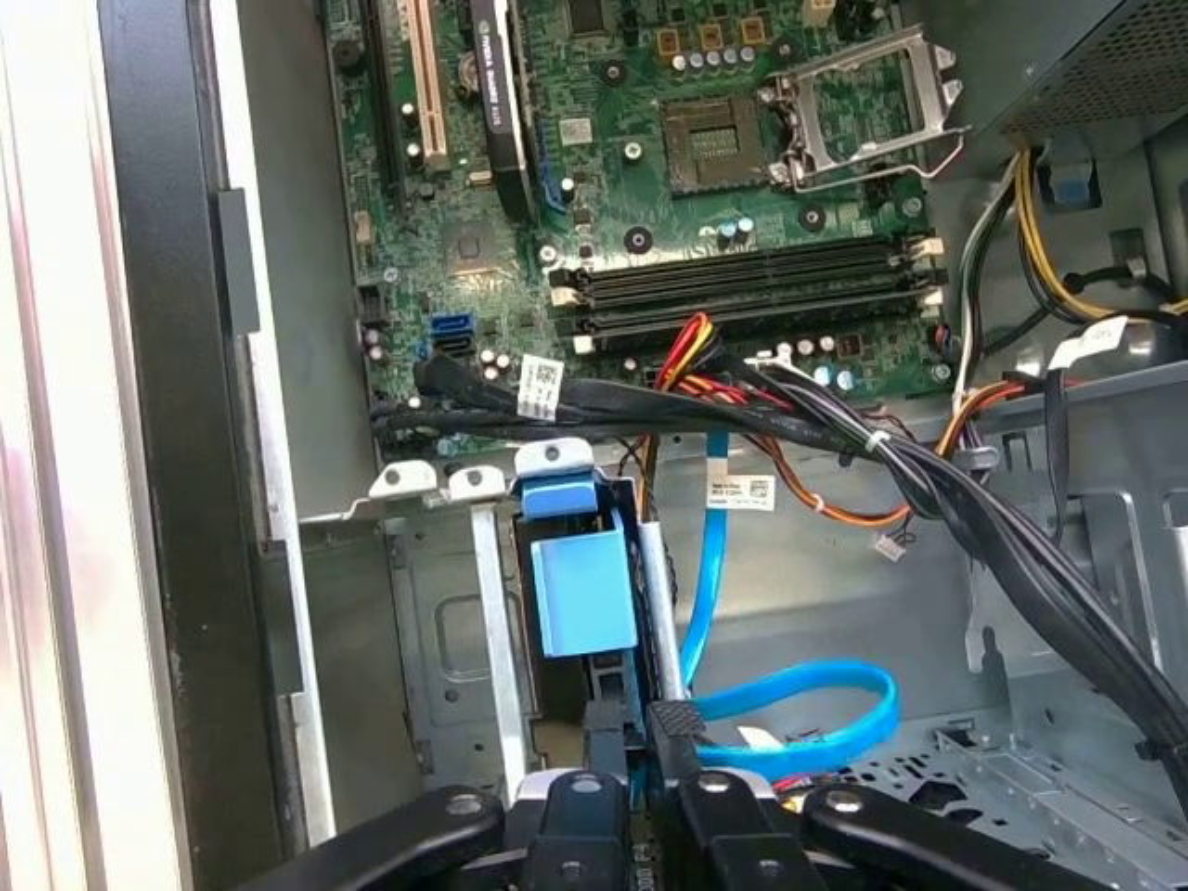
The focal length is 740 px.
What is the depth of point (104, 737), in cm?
31.7
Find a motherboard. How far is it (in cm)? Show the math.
Pixel: (741, 167)
Opposite edges: (349, 204), (922, 195)
Apparent span = √((922 − 349)² + (204 − 195)²) = 573 px
Real span ≈ 24.4 cm
Distance from the camera = focal length × real span / apparent span = 740 × 24.4 / 573 = 31.5 cm
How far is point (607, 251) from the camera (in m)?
0.311
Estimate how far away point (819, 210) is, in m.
0.312
